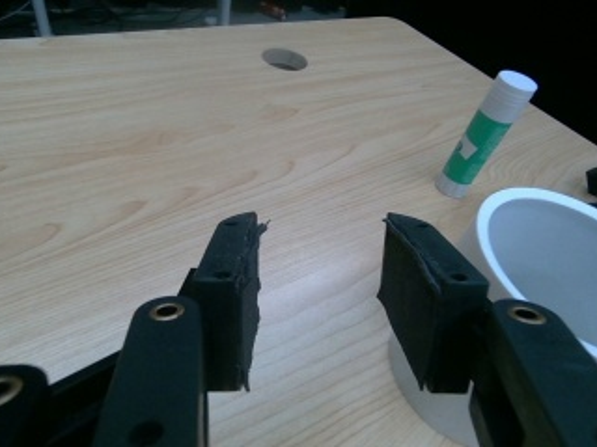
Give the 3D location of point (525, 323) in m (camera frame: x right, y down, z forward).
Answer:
(0.036, 0.016, 0.066)

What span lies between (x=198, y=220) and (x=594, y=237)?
0.681ft

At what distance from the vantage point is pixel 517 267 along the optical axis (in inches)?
8.05

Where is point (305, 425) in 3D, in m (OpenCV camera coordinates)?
(0.003, 0.094, 0.187)

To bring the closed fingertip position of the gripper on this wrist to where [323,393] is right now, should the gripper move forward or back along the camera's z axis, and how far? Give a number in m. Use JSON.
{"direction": "forward", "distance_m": 0.086}

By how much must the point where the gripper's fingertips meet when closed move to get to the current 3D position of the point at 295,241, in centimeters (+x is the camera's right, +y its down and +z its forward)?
(-0.8, 0.5, 14.9)

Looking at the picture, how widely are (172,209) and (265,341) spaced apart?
106 millimetres

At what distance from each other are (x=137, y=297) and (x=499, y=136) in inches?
10.16

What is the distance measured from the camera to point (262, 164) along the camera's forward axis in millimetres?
305

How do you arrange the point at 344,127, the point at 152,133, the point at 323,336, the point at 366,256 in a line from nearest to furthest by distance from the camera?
the point at 323,336 < the point at 366,256 < the point at 152,133 < the point at 344,127

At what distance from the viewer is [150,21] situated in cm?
199.7

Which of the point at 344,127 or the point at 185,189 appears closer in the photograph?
the point at 185,189

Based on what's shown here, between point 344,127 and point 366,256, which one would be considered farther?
point 344,127

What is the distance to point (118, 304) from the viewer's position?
205 mm

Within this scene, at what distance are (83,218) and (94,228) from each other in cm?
1.0

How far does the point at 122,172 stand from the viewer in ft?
0.88

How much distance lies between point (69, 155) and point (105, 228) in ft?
0.24

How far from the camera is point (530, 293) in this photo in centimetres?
20.7

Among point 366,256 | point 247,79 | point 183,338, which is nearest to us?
point 183,338

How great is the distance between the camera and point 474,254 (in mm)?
157

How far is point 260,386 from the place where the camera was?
7.64 inches

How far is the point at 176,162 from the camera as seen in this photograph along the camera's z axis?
0.29 m

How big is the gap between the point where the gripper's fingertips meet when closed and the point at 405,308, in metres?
0.03

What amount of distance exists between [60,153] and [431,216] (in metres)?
0.27

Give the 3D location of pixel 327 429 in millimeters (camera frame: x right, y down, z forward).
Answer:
(13, 96, 188)

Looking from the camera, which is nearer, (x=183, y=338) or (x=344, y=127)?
(x=183, y=338)

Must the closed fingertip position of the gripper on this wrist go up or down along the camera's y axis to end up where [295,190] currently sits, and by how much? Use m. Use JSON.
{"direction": "up", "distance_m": 0.030}
